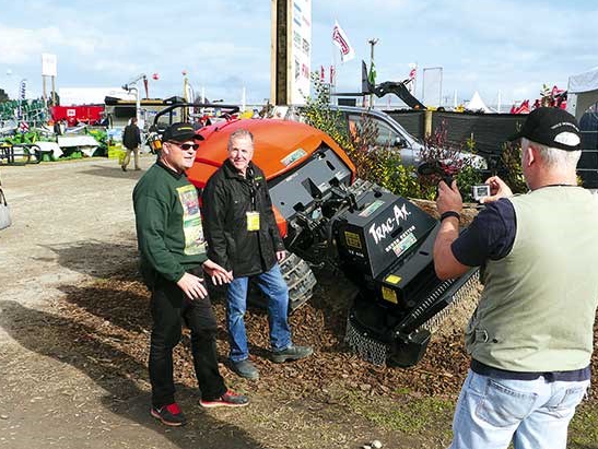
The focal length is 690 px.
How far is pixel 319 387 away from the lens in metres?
4.62

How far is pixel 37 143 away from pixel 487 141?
54.9 ft

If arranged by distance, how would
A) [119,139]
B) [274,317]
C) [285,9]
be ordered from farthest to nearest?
[119,139] → [285,9] → [274,317]

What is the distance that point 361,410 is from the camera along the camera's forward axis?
14.0 ft

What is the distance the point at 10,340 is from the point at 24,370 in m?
0.80

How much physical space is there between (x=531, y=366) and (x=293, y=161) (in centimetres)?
347

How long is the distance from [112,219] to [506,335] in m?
10.4

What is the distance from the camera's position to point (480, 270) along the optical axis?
488cm

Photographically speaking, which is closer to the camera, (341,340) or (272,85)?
(341,340)

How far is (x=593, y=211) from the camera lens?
7.35ft

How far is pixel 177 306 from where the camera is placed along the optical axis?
4.13 metres

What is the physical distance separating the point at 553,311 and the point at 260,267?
269 centimetres

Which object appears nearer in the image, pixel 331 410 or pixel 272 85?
pixel 331 410

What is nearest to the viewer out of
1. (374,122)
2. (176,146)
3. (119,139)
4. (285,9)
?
(176,146)

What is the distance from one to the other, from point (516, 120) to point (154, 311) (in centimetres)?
1007

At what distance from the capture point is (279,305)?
4948mm

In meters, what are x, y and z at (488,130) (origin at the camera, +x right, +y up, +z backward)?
(3.61, 1.79, -13.05)

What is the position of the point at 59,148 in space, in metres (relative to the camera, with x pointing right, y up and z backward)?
(-8.41, 2.70, -24.55)

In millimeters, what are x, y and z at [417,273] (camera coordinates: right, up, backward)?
(800, -333, -4656)

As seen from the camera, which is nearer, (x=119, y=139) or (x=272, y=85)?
(x=272, y=85)

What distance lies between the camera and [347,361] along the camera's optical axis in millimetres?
5019

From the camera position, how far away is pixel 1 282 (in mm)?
7748

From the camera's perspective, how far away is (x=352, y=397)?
14.6 feet
